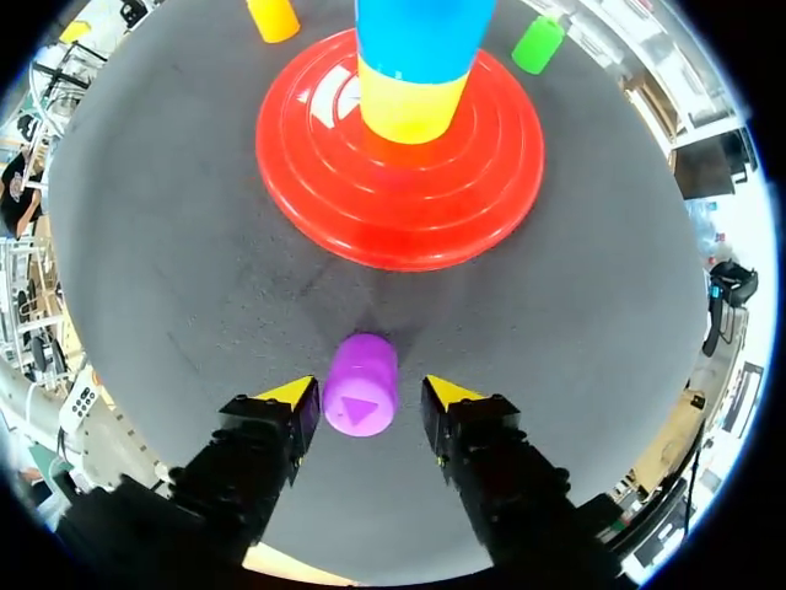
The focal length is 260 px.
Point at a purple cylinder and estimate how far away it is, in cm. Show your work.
Location: (359, 370)
Opposite edges: (324, 385), (397, 385)
Span in pixels = 397 - 324 = 73 px
Actual span ≈ 3.1 cm
Distance from the camera = focal length * actual span / span in pixels = 260 * 3.1 / 73 = 11.0 cm
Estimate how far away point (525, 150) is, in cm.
11.3
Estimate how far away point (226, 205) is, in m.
0.140
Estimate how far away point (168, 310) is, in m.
0.149
